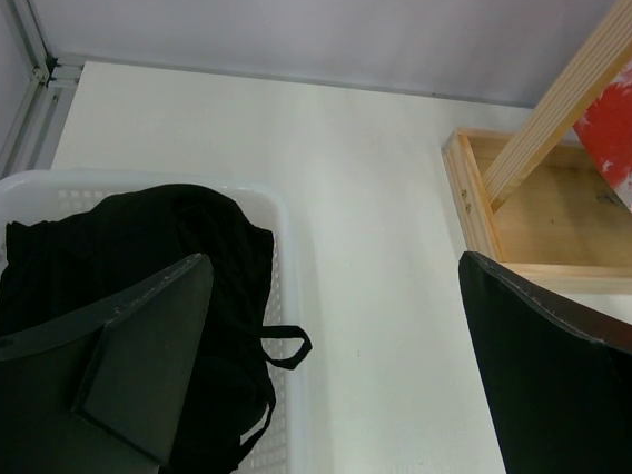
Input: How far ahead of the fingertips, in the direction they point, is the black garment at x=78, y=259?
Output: Approx. 9.3 centimeters.
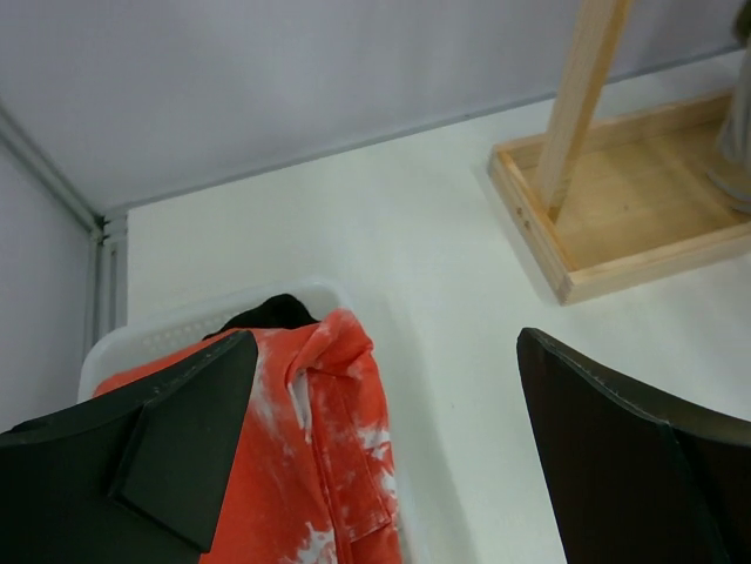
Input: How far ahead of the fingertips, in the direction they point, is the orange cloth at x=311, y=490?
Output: Approx. 1.1 centimeters.
